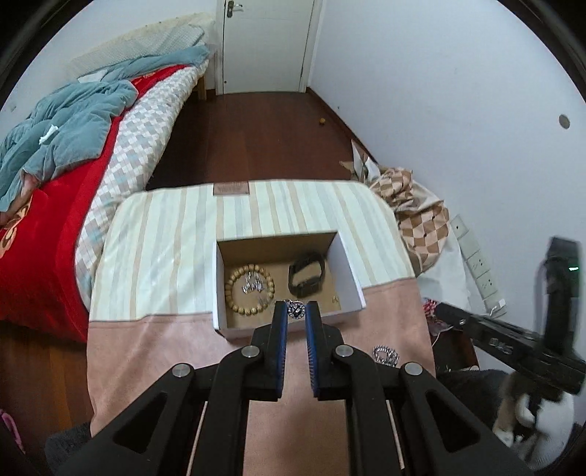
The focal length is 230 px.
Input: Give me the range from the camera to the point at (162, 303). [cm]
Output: Around 29.3 cm
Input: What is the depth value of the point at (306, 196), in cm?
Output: Around 45.3 cm
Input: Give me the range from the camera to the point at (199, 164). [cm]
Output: Around 115.3 cm
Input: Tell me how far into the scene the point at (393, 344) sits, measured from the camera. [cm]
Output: Around 30.9 cm
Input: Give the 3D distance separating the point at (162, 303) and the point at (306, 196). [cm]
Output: Around 33.6 cm
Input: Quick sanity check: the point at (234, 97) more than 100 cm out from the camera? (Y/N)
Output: Y
